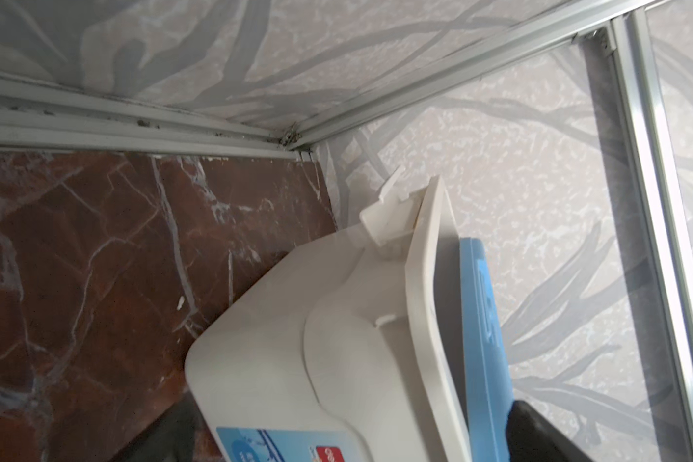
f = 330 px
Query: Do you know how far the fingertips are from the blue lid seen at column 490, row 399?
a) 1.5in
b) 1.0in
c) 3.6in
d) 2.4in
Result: c
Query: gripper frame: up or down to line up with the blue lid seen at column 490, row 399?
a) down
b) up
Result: a
